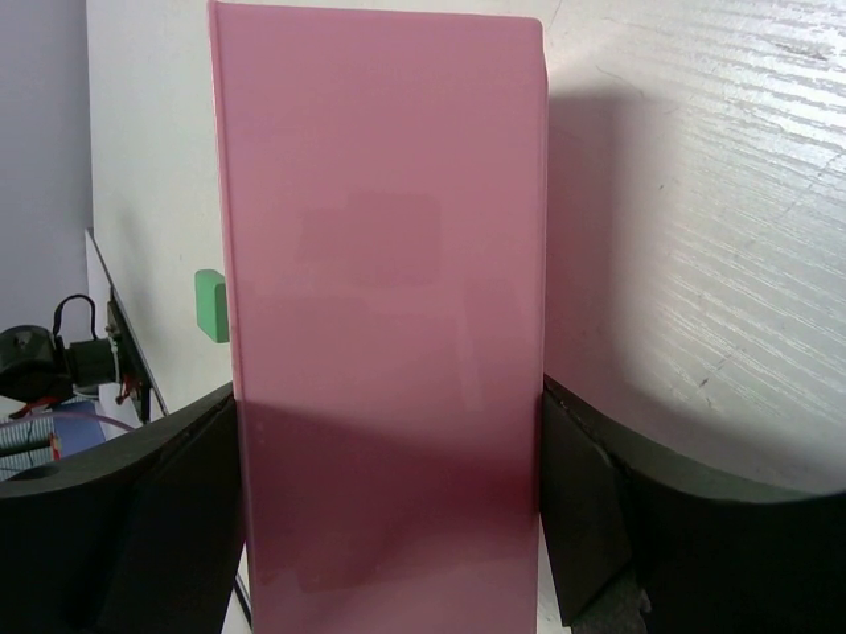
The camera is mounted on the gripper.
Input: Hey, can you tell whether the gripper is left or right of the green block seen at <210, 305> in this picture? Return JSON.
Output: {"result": "right"}
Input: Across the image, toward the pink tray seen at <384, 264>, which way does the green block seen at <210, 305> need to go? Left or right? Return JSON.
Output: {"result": "right"}
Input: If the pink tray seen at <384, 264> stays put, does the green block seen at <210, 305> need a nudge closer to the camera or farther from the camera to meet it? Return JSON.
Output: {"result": "closer"}
